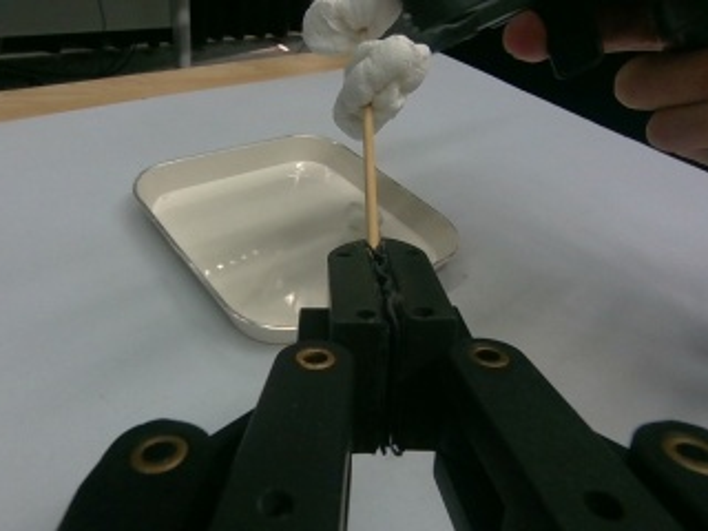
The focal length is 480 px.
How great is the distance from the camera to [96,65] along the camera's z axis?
70.94 inches

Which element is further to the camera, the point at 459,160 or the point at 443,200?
the point at 459,160

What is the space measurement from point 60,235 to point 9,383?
0.310 feet

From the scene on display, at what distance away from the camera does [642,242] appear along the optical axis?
35.8 centimetres

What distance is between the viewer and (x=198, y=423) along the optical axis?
18.6 cm

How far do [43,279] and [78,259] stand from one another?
0.065 ft

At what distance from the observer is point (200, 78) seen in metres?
0.478

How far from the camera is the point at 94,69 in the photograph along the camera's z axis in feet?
5.843

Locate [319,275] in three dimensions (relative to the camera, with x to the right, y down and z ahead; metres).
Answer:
(-0.019, 0.005, 0.262)

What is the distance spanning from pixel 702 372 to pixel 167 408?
0.273 meters

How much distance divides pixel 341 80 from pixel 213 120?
6.61 inches

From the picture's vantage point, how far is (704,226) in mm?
394

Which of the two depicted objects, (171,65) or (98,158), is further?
(171,65)

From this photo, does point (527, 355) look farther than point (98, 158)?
No

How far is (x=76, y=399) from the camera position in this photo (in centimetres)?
18.3

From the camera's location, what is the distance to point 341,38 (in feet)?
0.537

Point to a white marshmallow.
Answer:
(381, 74)

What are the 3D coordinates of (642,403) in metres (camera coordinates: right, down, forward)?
(0.140, 0.067, 0.240)
